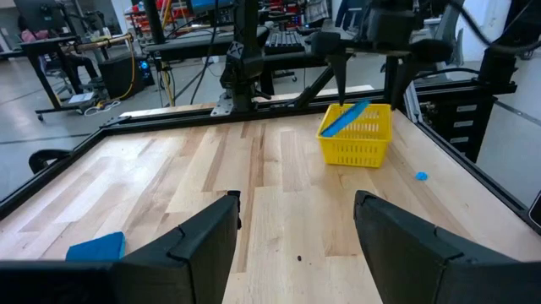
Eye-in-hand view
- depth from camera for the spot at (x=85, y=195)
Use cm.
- I'd estimate 46.7 cm.
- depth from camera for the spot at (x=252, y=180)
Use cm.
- I'd estimate 45.0 cm.
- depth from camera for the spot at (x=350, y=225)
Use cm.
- I'd estimate 33.8 cm.
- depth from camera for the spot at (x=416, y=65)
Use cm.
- I'd estimate 37.5 cm.
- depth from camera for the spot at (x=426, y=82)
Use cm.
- I'd estimate 70.3 cm.
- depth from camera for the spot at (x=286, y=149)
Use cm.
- I'd estimate 52.4 cm.
